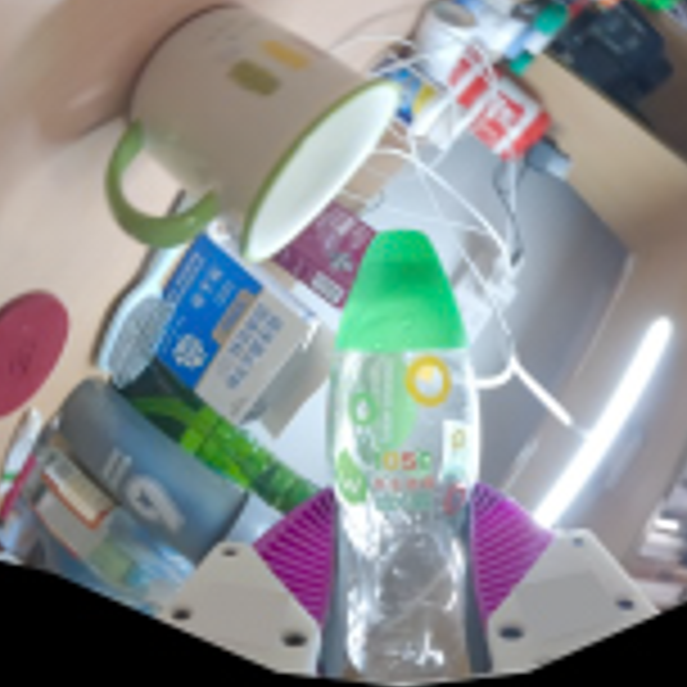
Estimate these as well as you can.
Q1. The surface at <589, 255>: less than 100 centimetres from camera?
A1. yes

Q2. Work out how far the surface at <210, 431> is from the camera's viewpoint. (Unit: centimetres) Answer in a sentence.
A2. The z-distance from the camera to the surface at <210, 431> is 38.1 centimetres.

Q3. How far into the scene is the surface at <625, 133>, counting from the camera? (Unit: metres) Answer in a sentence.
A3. From the lens, the surface at <625, 133> is about 0.365 metres away.

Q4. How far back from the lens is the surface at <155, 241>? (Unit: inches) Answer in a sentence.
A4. In camera coordinates, the surface at <155, 241> has a depth of 4.8 inches.

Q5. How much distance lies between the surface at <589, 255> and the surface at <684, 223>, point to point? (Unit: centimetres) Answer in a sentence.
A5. The straight-line distance between the surface at <589, 255> and the surface at <684, 223> is 26.0 centimetres.

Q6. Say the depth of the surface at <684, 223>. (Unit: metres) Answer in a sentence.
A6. The estimated depth of the surface at <684, 223> from the camera is 0.392 metres.

